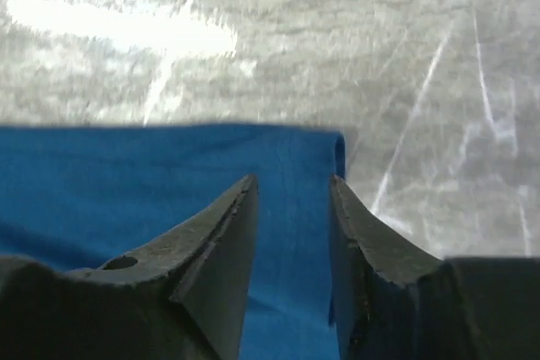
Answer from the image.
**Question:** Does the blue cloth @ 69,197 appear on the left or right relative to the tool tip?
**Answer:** left

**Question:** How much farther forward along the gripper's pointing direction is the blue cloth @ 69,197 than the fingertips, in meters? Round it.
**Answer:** 0.03

